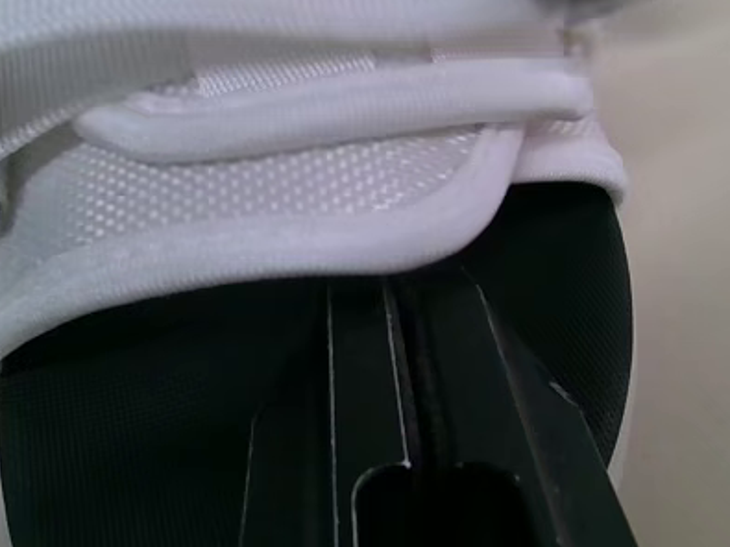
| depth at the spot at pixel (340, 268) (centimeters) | 7.8 |
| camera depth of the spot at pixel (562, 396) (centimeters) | 6.9 |
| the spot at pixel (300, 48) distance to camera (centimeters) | 8.2 |
